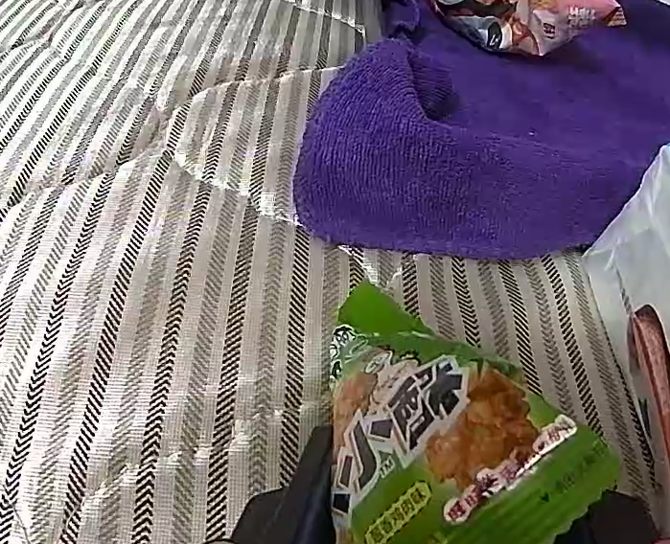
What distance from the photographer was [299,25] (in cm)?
26.1

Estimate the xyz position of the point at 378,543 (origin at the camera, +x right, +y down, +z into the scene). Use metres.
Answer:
(0.006, 0.043, 0.087)

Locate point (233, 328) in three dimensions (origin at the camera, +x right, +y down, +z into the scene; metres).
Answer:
(-0.026, 0.014, 0.146)

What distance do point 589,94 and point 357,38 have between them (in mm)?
114

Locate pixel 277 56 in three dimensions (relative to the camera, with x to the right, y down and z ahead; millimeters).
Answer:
(-27, -91, 238)

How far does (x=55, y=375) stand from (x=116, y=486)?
0.032 meters

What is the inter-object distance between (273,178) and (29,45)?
145 millimetres

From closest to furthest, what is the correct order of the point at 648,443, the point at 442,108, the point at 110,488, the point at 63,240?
the point at 110,488 < the point at 648,443 < the point at 63,240 < the point at 442,108

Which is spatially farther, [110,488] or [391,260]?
[391,260]

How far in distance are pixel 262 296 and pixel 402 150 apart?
5.3 cm

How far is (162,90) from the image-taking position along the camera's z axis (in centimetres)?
21.2

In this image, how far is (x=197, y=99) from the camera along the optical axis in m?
0.211

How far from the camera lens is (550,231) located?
0.545ft

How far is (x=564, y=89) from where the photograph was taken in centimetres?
25.4

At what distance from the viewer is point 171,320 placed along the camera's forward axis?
0.145 meters

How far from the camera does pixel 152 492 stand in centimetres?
11.5

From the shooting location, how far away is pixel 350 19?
27.5 centimetres

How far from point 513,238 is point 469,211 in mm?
17

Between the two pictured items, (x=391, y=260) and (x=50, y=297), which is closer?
(x=50, y=297)

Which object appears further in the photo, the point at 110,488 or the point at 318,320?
the point at 318,320

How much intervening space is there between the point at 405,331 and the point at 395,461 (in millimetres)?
31

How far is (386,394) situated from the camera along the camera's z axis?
103 millimetres

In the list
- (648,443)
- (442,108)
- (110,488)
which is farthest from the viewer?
(442,108)
